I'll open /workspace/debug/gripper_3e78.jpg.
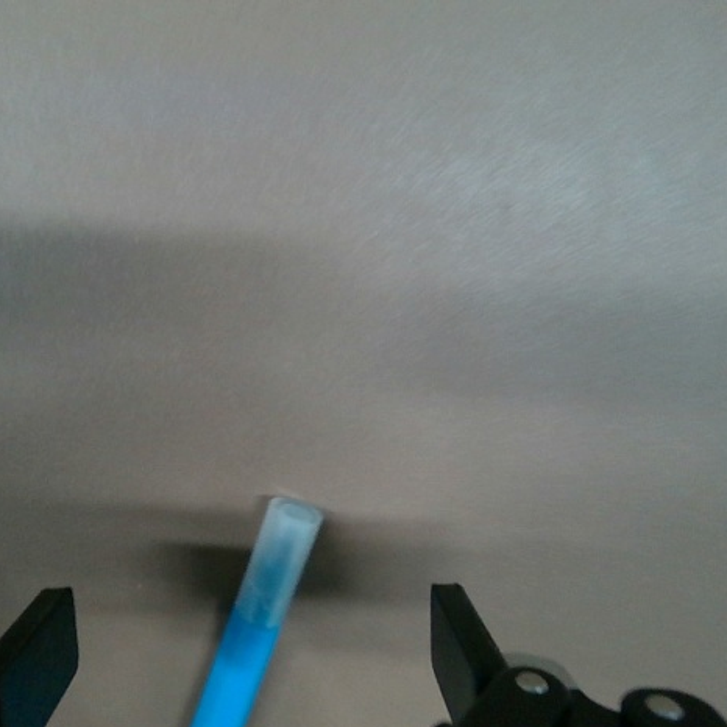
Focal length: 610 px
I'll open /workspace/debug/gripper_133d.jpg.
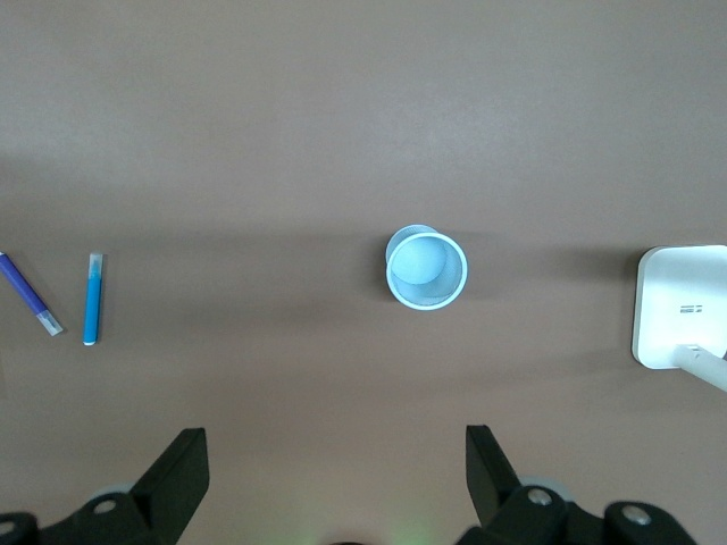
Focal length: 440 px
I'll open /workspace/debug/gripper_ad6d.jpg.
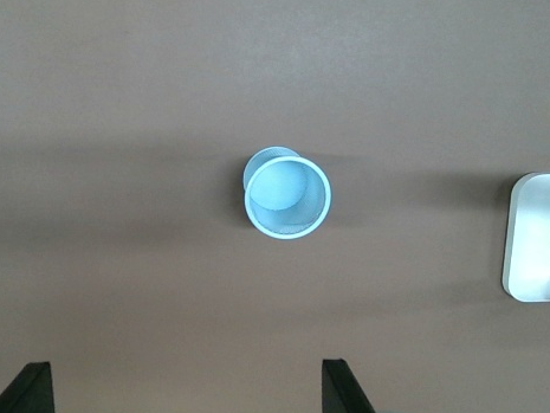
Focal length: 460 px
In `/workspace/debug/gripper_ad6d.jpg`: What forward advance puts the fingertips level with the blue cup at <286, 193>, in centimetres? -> 41.4 cm
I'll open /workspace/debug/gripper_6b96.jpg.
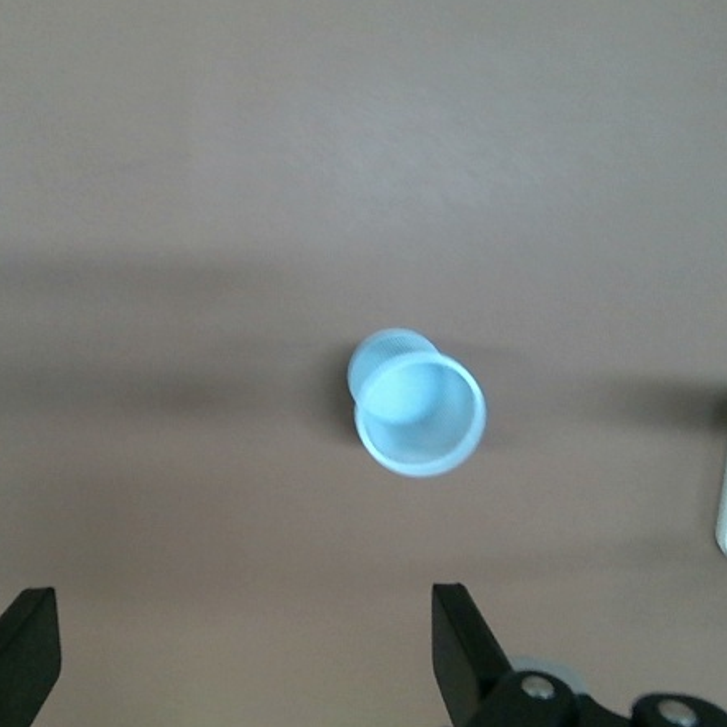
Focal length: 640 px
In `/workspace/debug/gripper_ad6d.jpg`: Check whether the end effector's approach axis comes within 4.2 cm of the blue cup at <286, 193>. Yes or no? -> no
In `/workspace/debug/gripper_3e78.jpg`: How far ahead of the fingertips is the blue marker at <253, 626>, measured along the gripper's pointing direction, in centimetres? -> 0.6 cm
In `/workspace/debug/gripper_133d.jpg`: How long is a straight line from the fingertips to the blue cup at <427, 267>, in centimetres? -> 43.7 cm
